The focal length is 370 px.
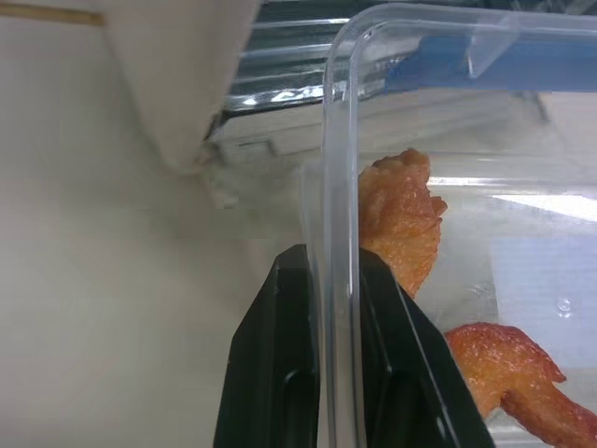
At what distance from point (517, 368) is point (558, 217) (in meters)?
0.082

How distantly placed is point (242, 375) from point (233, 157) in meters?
0.121

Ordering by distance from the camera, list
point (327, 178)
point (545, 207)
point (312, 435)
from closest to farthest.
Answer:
point (312, 435), point (327, 178), point (545, 207)

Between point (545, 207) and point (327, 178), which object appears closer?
point (327, 178)

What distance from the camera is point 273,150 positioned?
170 millimetres

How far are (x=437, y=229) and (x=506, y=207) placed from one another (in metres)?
0.070

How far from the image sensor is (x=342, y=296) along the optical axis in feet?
0.250

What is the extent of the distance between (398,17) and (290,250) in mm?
65

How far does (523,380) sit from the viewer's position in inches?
4.58

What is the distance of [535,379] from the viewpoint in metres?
0.117

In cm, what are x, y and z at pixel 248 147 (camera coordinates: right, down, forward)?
(-2.3, -3.5, 16.8)

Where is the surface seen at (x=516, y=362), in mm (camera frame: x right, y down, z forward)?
(70, 44, 118)

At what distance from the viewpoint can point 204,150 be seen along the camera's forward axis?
0.164 meters

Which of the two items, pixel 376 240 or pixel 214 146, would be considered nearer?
pixel 376 240

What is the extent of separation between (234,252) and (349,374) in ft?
0.318

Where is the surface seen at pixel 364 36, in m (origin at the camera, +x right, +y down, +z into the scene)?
(0.016, -0.047, 0.091)

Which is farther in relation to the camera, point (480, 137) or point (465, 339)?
point (480, 137)

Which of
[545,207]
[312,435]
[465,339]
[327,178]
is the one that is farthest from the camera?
[545,207]

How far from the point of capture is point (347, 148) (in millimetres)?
86

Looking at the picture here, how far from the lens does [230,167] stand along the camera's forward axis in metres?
0.166

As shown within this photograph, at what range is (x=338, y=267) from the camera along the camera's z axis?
78mm

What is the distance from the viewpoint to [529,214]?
0.163 m
